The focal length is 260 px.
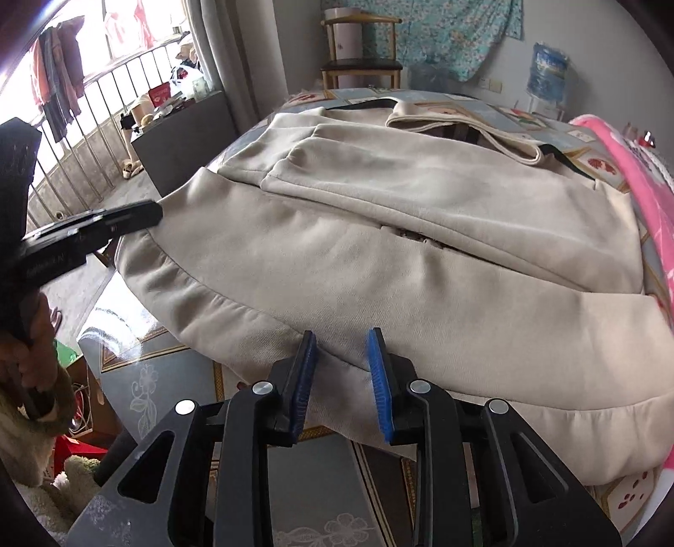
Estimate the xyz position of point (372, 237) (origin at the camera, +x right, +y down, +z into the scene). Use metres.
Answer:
(0.019, -0.030, 0.176)

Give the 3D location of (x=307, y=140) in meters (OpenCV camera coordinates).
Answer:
(-0.037, -0.143, 0.237)

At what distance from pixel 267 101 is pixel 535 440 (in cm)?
197.8

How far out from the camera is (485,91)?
128.6cm

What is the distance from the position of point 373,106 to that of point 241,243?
28.4 cm

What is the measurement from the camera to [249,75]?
125.7 cm

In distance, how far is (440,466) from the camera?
0.051m

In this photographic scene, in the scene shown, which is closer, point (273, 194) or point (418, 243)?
point (418, 243)

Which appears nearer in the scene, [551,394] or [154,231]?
[551,394]

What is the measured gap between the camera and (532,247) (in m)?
0.148

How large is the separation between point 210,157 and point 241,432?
64.94 inches

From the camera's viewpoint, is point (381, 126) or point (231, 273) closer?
point (231, 273)

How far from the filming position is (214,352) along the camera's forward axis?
138 mm

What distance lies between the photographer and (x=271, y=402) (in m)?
0.079

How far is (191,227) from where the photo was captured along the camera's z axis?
0.211 m

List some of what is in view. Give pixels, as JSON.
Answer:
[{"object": "window railing", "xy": [97, 139]}]

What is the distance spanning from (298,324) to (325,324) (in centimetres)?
1.5

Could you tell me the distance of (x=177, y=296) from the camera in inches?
6.34
